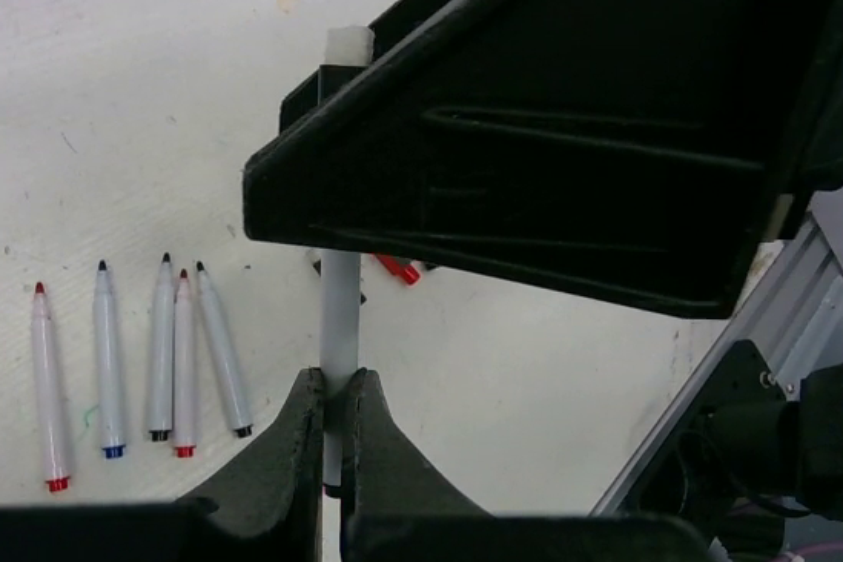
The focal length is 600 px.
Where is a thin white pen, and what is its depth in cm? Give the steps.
Location: (161, 344)
Edge pixels: (160, 441), (162, 261)
Apparent size = sqrt((162 - 160)^2 + (441 - 261)^2) = 180 px
Real size ≈ 8.3 cm
Depth = focal length * real size / apparent size = 600 * 8.3 / 180 = 27.7 cm
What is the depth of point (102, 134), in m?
0.29
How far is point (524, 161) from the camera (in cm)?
9.5
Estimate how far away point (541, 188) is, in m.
0.10
